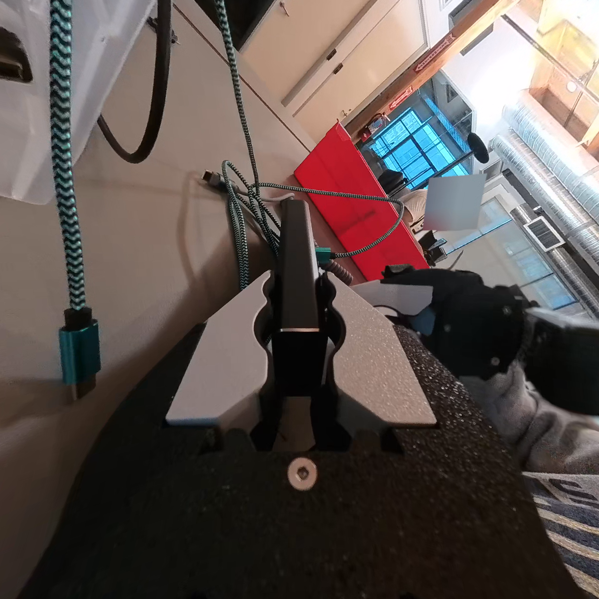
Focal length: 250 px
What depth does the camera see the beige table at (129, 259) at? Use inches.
4.7in
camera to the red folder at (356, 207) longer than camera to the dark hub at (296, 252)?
yep
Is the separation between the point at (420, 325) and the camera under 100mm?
nope
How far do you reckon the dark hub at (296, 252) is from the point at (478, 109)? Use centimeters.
542.4cm
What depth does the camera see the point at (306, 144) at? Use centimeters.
69.5cm
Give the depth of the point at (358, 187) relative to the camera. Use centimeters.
40.3cm
